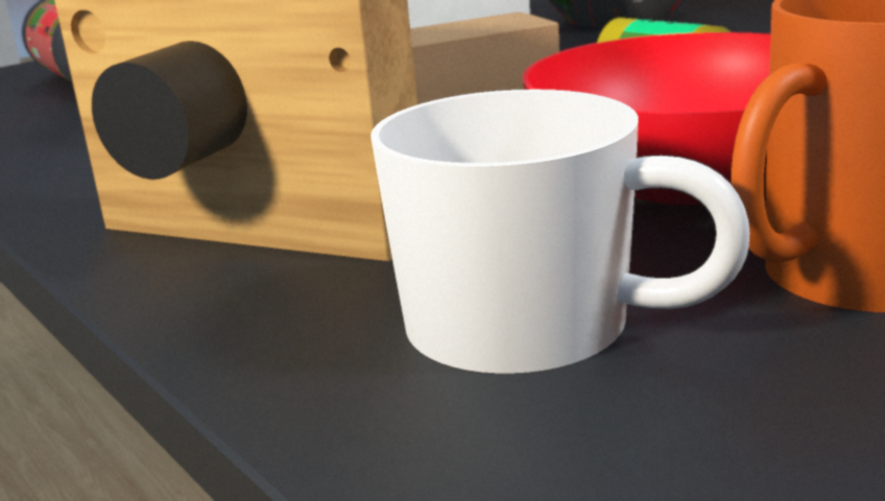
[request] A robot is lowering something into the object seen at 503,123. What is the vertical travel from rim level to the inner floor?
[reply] Around 2.7 in.
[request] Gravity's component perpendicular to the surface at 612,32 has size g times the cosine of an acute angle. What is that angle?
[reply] Around 39 deg.
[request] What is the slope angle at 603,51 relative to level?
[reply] Around 85 deg.
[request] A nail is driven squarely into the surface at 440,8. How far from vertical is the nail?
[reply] Around 90 deg.
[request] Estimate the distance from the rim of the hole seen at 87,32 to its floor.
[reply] Around 0.2 in.
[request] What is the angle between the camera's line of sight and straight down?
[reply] Around 67 deg.
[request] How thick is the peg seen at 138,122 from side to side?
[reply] Around 1.9 in.
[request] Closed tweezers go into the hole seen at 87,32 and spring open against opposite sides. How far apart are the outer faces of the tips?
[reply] Around 0.8 in.
